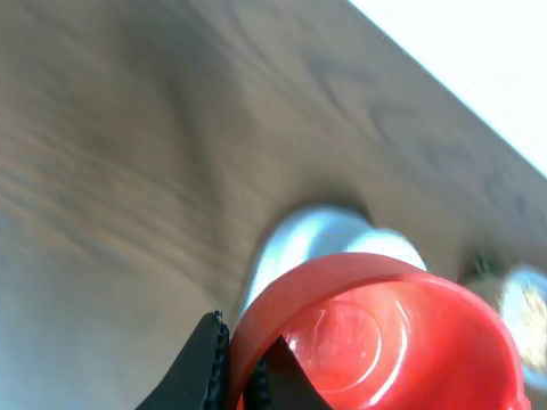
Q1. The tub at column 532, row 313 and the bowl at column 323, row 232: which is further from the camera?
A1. The tub.

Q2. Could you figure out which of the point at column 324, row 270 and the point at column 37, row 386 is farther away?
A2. The point at column 37, row 386.

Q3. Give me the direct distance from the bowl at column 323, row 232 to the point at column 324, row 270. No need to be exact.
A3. 23 cm.

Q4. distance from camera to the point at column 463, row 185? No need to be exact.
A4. 52 cm.

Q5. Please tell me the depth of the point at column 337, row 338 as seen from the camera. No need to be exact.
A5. 11 cm.

